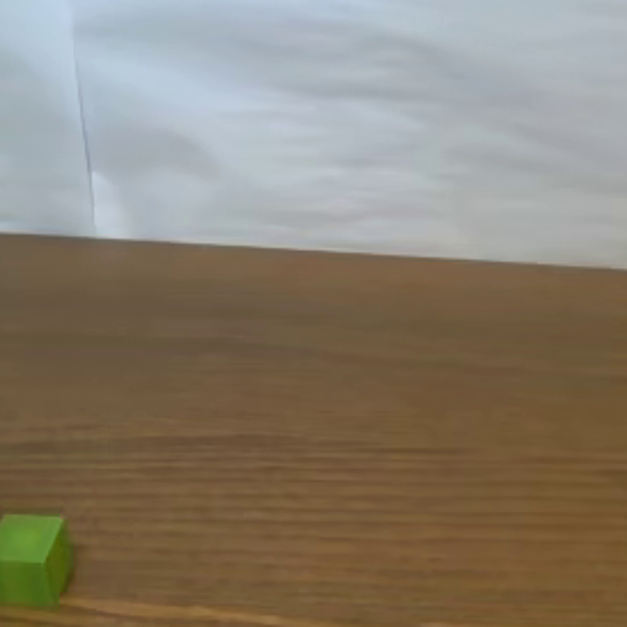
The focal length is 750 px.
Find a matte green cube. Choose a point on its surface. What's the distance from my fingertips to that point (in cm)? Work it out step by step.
Where the fingertips would meet: at (315, 620), depth: about 9.9 cm
Matte green cube: at (28, 552), depth: about 30.5 cm
Ahead = object depth - fingertip depth = 30.5 - 9.9 = 20.6 cm
Right of the fingertips: about -11.6 cm
Down from the fingertips: about 3.6 cm
Distance = sqrt(ahead^2 + right^2 + down^2) = sqrt(20.6^2 + (-11.6)^2 + 3.6^2) = 23.9 cm
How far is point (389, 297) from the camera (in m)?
0.580
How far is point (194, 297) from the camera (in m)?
0.567
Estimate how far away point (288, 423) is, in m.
0.435
